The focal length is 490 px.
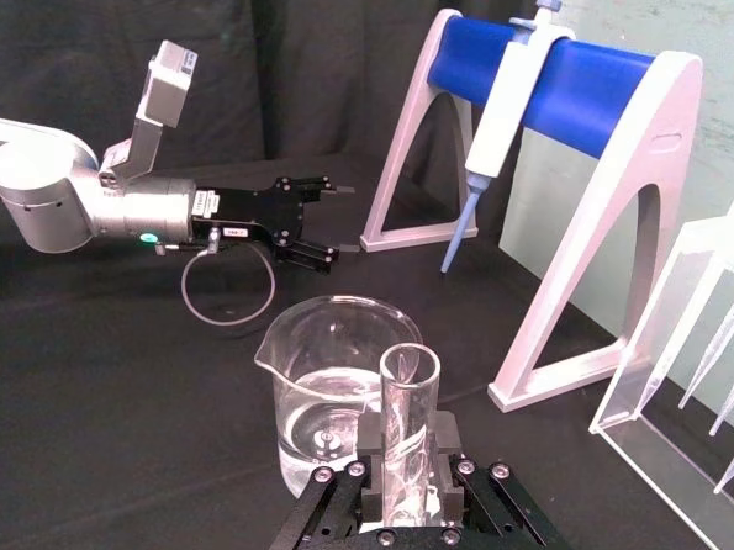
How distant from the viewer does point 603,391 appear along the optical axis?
43.6 centimetres

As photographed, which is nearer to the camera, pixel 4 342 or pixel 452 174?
pixel 4 342

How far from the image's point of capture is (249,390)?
16.28 inches

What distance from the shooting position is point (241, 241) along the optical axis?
446mm

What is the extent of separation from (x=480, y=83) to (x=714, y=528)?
396 millimetres

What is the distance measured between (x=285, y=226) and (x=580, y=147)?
0.25 meters

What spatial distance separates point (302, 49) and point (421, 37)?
0.20 metres

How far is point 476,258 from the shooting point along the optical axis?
24.61 inches

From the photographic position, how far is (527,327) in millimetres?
384

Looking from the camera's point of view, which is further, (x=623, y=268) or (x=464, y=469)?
(x=623, y=268)

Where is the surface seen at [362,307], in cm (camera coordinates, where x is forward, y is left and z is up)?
(32.8, 0.3, -2.2)

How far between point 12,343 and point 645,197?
55.0 cm

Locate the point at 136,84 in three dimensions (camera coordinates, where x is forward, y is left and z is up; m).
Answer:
(0.739, 0.352, 0.291)

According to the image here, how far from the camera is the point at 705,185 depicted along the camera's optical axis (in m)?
0.67

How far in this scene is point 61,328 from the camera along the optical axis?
1.520ft

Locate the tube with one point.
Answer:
(405, 414)

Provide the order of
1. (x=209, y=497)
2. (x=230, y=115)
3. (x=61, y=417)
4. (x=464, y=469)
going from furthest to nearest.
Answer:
1. (x=230, y=115)
2. (x=61, y=417)
3. (x=209, y=497)
4. (x=464, y=469)

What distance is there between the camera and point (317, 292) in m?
0.54
